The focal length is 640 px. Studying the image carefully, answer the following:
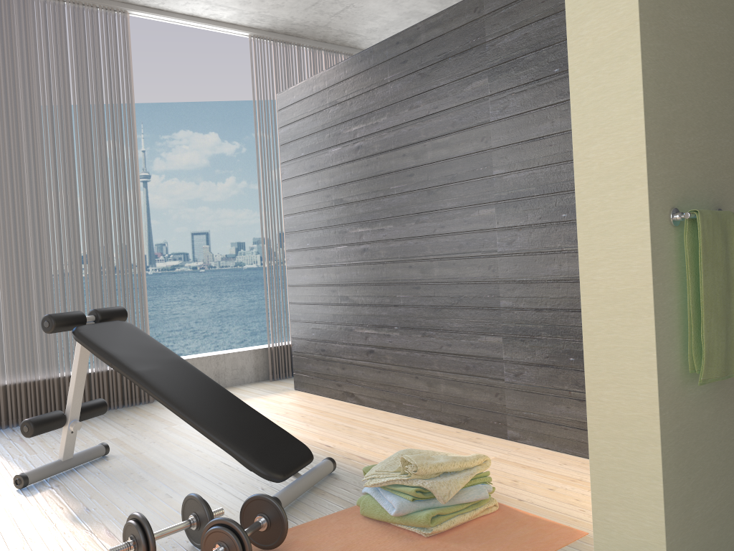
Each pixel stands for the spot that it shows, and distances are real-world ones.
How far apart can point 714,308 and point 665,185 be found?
0.32 metres

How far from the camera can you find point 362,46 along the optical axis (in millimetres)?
5522

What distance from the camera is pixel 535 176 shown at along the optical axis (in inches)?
111

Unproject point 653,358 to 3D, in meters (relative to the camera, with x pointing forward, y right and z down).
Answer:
(1.52, 0.69, 0.20)

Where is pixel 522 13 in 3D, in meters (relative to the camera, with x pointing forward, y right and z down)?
(2.83, 0.69, -1.16)

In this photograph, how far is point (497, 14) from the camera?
2.95 m

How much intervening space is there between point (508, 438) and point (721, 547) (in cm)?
137

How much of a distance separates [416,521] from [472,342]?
1.31 m

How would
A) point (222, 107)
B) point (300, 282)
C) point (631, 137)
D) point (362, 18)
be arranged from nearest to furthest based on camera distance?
point (631, 137) → point (300, 282) → point (362, 18) → point (222, 107)

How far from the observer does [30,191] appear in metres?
4.03

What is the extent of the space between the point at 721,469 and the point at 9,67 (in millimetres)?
4304

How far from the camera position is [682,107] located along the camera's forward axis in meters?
1.62

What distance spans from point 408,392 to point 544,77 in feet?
5.98

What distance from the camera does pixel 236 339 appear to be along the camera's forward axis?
33293 mm

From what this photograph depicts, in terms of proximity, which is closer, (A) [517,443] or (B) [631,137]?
(B) [631,137]

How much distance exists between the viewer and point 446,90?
10.6 feet

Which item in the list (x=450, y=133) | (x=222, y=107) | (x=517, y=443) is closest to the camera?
(x=517, y=443)

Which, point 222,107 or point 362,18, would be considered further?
point 222,107

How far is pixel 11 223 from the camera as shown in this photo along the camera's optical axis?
3.95 m

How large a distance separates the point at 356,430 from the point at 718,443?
6.53 ft

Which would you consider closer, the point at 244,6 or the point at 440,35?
the point at 440,35

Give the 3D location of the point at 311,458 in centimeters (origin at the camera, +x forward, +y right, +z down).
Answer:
(259, -23, 74)

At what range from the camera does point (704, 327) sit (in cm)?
154
